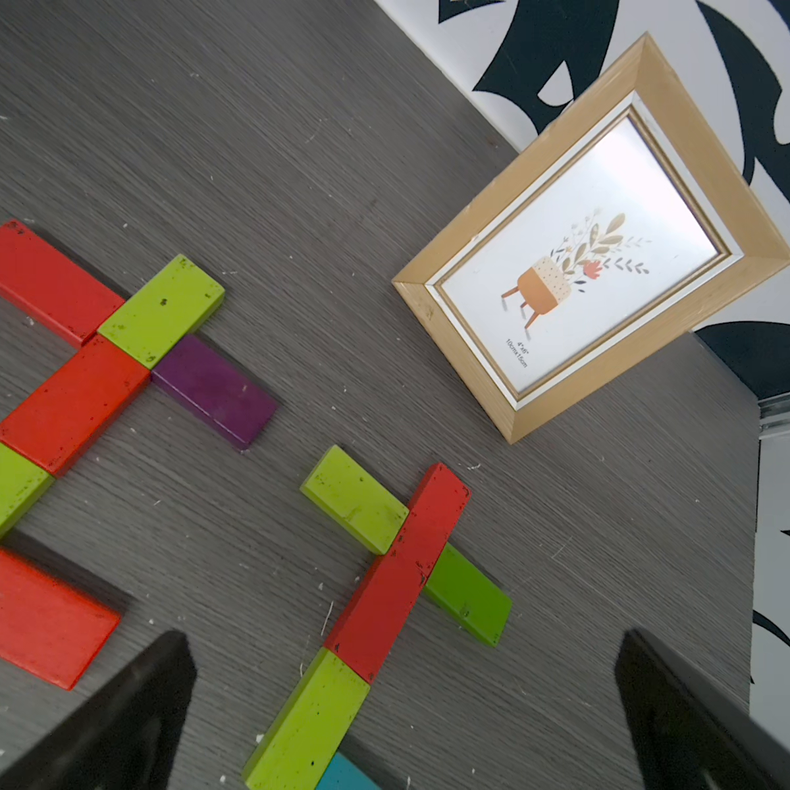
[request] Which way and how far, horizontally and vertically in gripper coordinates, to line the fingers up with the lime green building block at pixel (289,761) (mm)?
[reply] Left: 58 mm / down: 142 mm
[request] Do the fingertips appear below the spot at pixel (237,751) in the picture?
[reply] No
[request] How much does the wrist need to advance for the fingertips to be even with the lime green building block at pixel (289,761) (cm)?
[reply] Approximately 4.9 cm
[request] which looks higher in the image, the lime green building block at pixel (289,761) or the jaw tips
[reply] The jaw tips
